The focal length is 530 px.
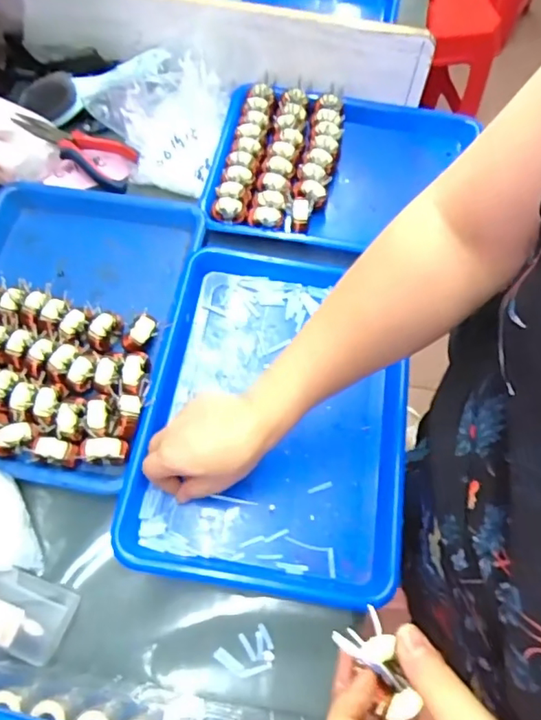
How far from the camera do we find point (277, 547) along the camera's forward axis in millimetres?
481

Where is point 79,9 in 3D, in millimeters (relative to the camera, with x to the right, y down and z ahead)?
(-241, -442, 642)

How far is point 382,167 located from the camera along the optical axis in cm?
66.9

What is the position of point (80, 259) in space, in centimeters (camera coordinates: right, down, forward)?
(-21.8, -11.6, 59.8)

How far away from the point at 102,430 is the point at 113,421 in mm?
13

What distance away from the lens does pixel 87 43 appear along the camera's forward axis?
0.682m

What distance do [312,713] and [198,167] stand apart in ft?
1.872

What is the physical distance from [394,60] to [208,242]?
33.0 centimetres

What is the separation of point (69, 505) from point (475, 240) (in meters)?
0.411

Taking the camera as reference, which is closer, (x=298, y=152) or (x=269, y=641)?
(x=269, y=641)

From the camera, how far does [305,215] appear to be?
0.599 meters

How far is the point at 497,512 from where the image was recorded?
0.282 m

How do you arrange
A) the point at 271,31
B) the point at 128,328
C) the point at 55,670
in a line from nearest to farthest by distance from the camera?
the point at 55,670 < the point at 128,328 < the point at 271,31

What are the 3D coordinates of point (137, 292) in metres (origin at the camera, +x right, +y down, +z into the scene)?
(-0.149, -0.076, 0.583)

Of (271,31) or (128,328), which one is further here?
(271,31)

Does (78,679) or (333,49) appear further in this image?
(333,49)

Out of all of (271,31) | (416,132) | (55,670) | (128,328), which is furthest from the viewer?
(416,132)

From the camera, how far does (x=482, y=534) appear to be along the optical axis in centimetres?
29.8

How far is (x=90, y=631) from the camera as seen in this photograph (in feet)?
1.492

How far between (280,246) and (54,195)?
27.6 centimetres

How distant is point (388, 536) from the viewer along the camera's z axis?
47.1 centimetres

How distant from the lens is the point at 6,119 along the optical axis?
2.010ft

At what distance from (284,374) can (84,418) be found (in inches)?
8.18
